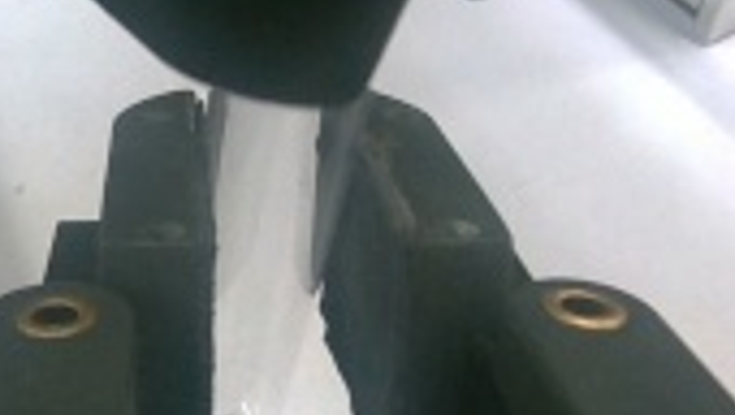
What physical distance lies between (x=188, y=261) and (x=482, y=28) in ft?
0.71

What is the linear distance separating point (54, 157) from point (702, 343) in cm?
16.3

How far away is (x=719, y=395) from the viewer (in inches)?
2.72

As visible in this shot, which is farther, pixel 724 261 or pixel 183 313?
pixel 724 261

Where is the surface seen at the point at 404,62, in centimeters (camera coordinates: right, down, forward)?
(0.9, -4.1, 27.2)

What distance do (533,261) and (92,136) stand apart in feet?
0.39

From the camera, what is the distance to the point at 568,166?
0.817ft

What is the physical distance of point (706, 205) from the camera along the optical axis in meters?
0.24

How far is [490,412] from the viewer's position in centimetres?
8.0

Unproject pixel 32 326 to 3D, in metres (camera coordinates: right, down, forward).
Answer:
(-0.026, 0.009, 0.069)

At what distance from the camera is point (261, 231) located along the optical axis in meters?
0.09

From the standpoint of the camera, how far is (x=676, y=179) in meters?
0.25

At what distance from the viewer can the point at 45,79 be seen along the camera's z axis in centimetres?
26.4

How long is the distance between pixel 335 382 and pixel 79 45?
135 millimetres

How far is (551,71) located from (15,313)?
21.9cm

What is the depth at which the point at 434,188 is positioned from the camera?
0.09 m

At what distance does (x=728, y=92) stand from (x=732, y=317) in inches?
2.77

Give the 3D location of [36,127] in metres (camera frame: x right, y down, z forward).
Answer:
(-0.093, -0.022, 0.253)

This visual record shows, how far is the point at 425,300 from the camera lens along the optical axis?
0.08m
